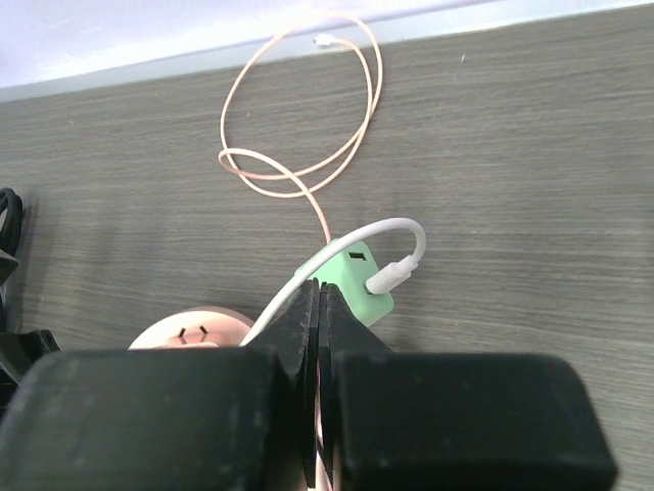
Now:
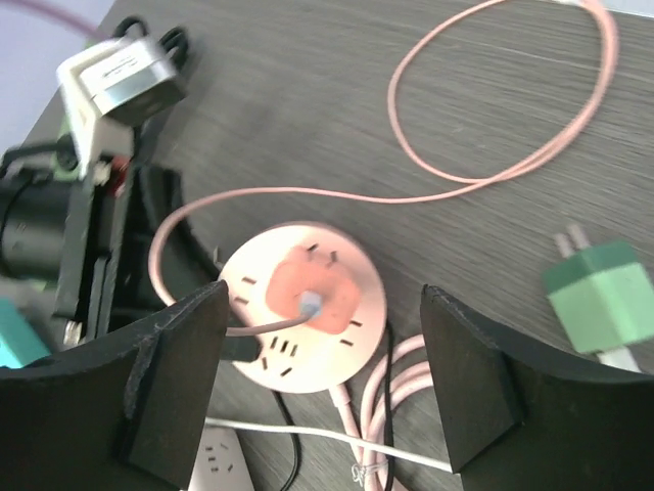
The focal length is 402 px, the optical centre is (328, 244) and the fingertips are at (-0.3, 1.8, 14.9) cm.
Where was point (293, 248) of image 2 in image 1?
[168, 340]
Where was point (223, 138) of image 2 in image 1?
[84, 271]
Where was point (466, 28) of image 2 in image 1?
[250, 98]
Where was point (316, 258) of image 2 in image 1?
[189, 339]
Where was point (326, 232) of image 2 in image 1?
[190, 314]
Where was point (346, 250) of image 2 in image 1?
[212, 318]
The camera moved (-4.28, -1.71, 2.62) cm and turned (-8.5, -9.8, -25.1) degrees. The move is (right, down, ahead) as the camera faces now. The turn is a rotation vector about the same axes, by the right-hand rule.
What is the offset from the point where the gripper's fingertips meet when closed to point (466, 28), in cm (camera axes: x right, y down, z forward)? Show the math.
Match in image 1: (250, 98)
Lens distortion: small
Corrected for the turn = (250, 98) rotated by (8.5, 9.8, 25.1) degrees = (402, 23)
Parallax in x = 402 − 466 = -64 px
Pixels from centre = 402 − 328 = 74 px
Depth = (focal length × move right − pixels from centre × move ahead) / parallax = (402 × (-4.28) − 74 × 2.62) / (-64) = (-1720.56 − 193.88) / (-64) = -1914.44 / (-64) = 29.9 cm
Right of the camera ≈ 10.4 cm
Down from the camera ≈ -16.4 cm
Offset = (right, down, depth) − fingertips = (10.4, -16.4, 29.9) − (-0.3, 1.8, 14.9) = (10.7, -18.2, 15.0) cm
Would closing now pinch that exact spot? no
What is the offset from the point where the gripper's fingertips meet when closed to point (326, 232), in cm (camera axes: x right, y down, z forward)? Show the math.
Match in image 1: (190, 314)
Lens distortion: small
Corrected for the turn = (190, 314) rotated by (8.5, 9.8, 25.1) degrees = (259, 206)
Parallax in x = 259 − 326 = -67 px
Pixels from centre = 259 − 328 = -69 px
Depth = (focal length × move right − pixels from centre × move ahead) / parallax = (402 × (-4.28) − (-69) × 2.62) / (-67) = (-1720.56 − (-180.78)) / (-67) = -1539.78 / (-67) = 23.0 cm
Right of the camera = (x − centre x) × depth / focal length = (326 − 328) × 23.0 / 402 = -0.1 cm
Down from the camera = (y − centre y) × depth / focal length = (232 − 244) × 23.0 / 402 = -0.7 cm
Offset = (right, down, depth) − fingertips = (-0.1, -0.7, 23.0) − (-0.3, 1.8, 14.9) = (0.2, -2.5, 8.1) cm
Would closing now pinch that exact spot? no
